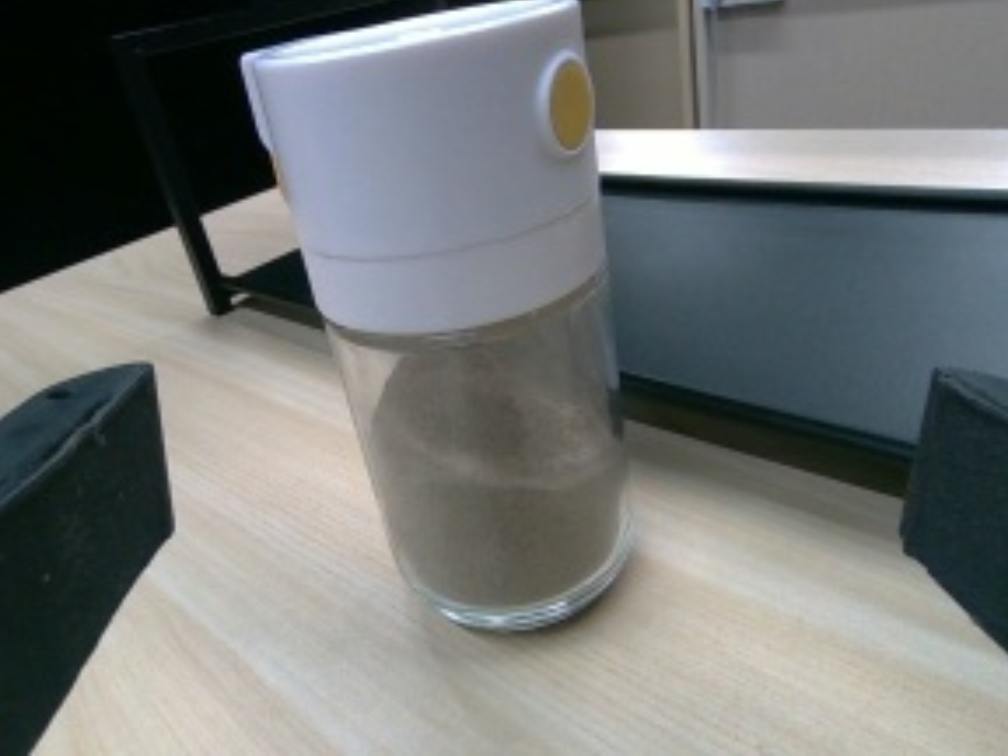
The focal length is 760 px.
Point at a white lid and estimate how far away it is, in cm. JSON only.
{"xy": [421, 113], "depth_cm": 12.4}
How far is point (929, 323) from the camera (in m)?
0.264
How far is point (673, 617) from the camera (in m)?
0.182
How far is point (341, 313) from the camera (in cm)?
15.1
